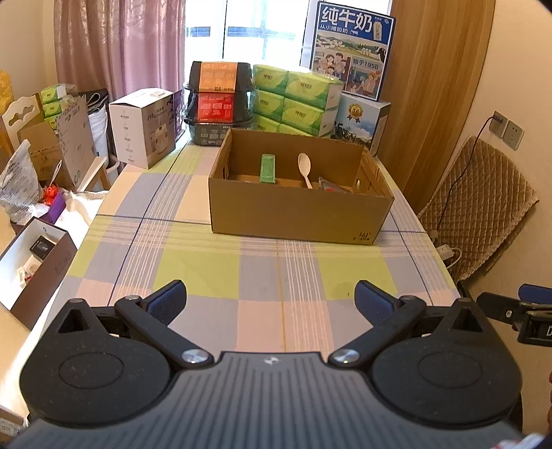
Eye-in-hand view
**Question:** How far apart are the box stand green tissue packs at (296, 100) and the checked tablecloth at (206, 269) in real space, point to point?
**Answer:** Approximately 51.2 cm.

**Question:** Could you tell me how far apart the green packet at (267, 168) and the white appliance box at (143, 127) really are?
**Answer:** Estimated: 33.0 cm.

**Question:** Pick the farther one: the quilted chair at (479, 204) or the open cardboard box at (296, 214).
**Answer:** It's the quilted chair.

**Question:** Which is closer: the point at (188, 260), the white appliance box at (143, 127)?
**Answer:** The point at (188, 260) sits closer.

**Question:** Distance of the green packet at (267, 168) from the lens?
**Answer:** Close to 54.7 cm.

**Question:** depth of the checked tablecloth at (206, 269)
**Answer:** It's 43.8 cm away.

